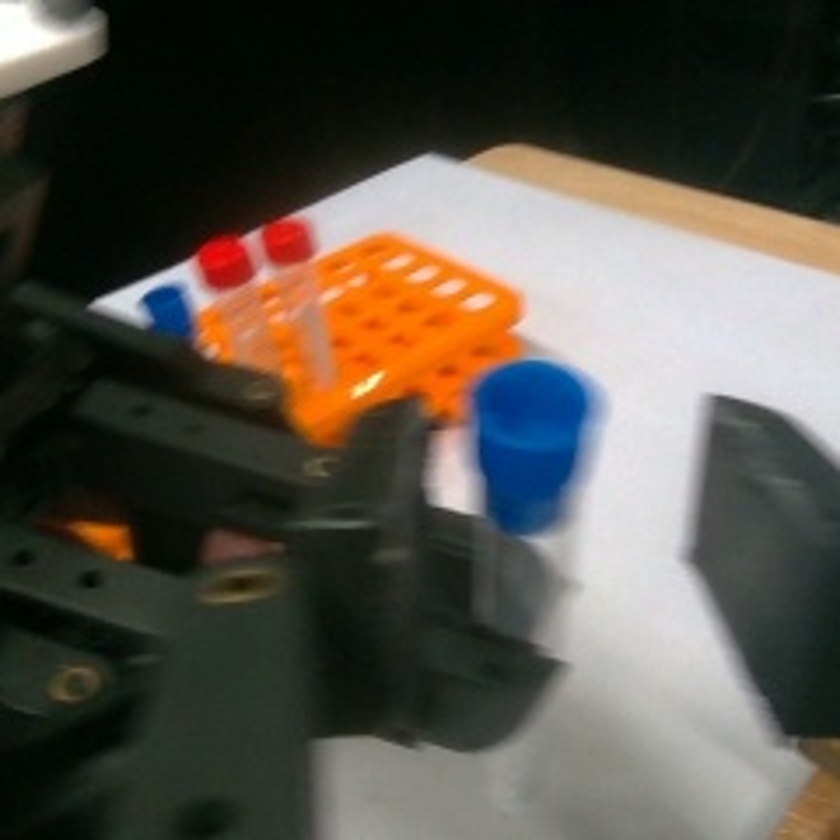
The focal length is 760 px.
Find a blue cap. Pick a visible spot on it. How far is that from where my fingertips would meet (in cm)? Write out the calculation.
Where the fingertips would meet: at (548, 463), depth ≈ 11.2 cm
Blue cap: at (533, 397), depth ≈ 9.9 cm
Ahead = object depth − fingertip depth = 9.9 − 11.2 = -1.3 cm
Right of the fingertips ≈ -0.3 cm
Down from the fingertips ≈ -0.9 cm
Total distance = √(ahead² + right² + down²) = √((-1.3)² + (-0.3)² + (-0.9)²) = 1.6 cm
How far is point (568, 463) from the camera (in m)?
0.095
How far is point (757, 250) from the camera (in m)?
0.513
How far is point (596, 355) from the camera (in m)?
0.407
